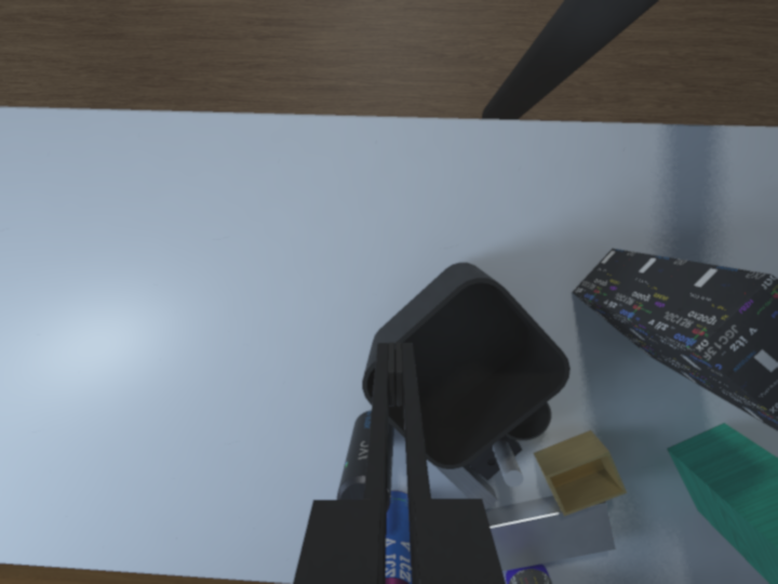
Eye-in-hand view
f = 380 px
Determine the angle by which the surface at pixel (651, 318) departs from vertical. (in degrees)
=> 0
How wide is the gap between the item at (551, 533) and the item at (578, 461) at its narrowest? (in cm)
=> 0.9
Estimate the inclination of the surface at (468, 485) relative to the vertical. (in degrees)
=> 90
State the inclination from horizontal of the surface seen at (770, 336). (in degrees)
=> 0
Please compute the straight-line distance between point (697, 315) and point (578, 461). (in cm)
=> 25.2
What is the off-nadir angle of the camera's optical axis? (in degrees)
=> 12
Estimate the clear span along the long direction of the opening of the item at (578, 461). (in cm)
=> 7.1
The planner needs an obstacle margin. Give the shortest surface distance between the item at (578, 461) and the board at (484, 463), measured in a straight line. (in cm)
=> 2.3
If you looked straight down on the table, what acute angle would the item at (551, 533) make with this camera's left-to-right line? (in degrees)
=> 16
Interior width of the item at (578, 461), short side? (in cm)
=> 5.3
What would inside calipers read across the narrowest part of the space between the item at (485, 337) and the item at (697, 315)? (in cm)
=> 6.1
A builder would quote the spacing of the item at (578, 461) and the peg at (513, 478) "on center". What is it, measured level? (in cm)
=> 9.8
